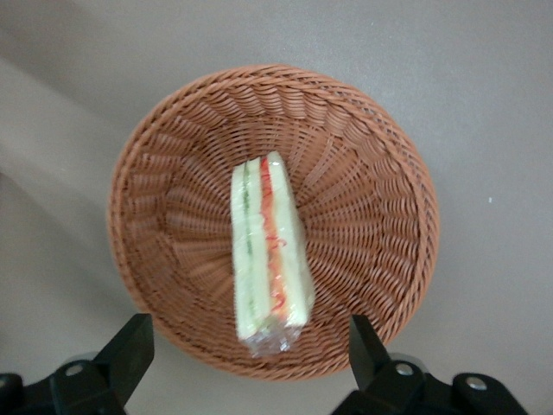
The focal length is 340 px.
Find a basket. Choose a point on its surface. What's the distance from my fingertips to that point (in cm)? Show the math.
Where the fingertips would meet: at (254, 319), depth ≈ 16.3 cm
Basket: at (364, 190), depth ≈ 31.8 cm
Ahead = object depth − fingertip depth = 31.8 − 16.3 = 15.5 cm
Right of the fingertips ≈ 9.3 cm
Down from the fingertips ≈ -7.3 cm
Total distance = √(ahead² + right² + down²) = √(15.5² + 9.3² + (-7.3)²) = 19.5 cm
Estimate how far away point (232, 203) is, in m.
0.285
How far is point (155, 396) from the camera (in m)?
0.431
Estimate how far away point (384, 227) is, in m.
0.322
